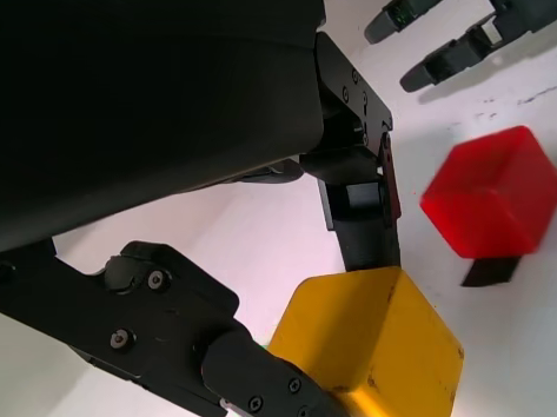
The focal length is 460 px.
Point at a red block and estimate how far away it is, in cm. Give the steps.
Pixel: (491, 198)
Edge pixels: (460, 145), (531, 252)
Apparent span = √((531 - 460)² + (252 - 145)²) = 128 px
Actual span ≈ 6.7 cm
Distance = focal length × actual span / apparent span = 460 × 6.7 / 128 = 24.1 cm
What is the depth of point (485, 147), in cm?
23.9
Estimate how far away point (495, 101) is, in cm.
35.5
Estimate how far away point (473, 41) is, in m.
0.338
